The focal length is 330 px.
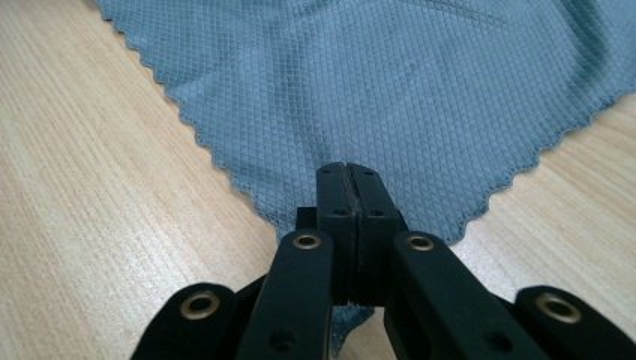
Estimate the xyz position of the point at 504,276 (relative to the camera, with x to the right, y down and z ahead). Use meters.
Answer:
(0.060, 0.031, 0.104)

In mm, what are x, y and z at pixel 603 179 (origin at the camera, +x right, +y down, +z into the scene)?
(104, 0, 118)

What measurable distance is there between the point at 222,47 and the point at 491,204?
131mm

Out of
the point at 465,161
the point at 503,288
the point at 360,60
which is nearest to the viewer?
the point at 503,288

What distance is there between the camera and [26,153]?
0.13 meters

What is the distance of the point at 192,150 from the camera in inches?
4.97

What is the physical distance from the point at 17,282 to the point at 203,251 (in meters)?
0.06

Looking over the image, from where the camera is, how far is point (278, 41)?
15.1 centimetres

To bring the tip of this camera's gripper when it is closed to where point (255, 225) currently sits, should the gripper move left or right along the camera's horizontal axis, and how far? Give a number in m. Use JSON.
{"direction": "left", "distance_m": 0.030}

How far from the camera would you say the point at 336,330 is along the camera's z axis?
87 millimetres

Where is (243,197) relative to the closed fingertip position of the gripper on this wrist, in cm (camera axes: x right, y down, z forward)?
(-3.5, 0.0, 0.5)

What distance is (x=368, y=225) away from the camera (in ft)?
0.24

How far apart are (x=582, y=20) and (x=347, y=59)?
114 mm

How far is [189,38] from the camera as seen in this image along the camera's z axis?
15.3 cm

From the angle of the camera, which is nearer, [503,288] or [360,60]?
[503,288]

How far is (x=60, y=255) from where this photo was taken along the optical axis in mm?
109

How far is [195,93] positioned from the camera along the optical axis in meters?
0.14

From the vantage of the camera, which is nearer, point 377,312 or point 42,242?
point 377,312

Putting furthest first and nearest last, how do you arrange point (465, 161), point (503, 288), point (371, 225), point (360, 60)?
point (360, 60) → point (465, 161) → point (503, 288) → point (371, 225)

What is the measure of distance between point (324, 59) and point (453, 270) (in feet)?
0.37

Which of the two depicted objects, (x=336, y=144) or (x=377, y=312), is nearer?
(x=377, y=312)

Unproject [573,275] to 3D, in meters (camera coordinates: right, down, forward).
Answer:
(0.082, 0.031, 0.103)

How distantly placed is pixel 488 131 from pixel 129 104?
14.7cm

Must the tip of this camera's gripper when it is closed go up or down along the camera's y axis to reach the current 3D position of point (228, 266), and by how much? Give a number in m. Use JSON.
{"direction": "down", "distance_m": 0.022}

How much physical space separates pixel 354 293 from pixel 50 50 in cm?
17.6

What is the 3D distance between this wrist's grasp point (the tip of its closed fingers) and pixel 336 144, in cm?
2.4

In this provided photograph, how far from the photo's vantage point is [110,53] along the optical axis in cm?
15.0
